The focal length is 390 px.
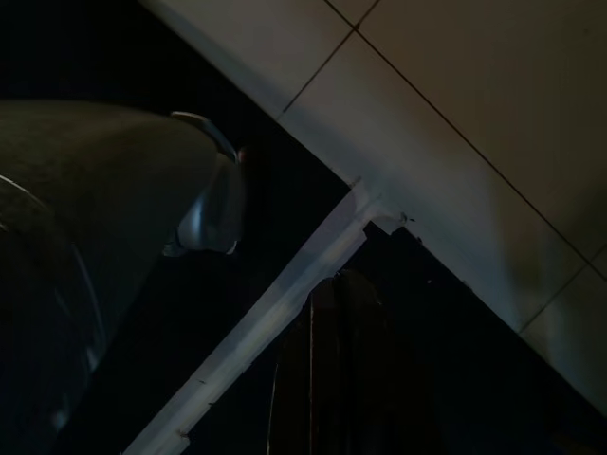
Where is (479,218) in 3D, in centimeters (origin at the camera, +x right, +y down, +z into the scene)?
(30.1, -0.7, 64.9)

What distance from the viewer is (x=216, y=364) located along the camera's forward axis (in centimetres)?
65.4

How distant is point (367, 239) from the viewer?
0.637m

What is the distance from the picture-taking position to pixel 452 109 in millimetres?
624

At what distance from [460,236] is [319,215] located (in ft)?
0.805

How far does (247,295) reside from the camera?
25.27 inches

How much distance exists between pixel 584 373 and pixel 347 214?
1.839ft

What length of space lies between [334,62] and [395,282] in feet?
1.243

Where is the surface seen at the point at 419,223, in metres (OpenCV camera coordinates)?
(0.195, 0.001, 0.639)

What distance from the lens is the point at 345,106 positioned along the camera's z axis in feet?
2.026

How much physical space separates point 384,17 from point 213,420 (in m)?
0.738

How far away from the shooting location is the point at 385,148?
0.625 m

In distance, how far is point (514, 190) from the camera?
652mm

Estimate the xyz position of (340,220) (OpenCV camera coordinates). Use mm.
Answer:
(61, -4, 632)

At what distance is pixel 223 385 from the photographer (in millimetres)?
660

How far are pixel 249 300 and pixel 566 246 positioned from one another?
0.573 metres

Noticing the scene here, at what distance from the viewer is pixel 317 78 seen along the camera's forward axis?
24.06 inches

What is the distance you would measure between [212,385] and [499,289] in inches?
20.87
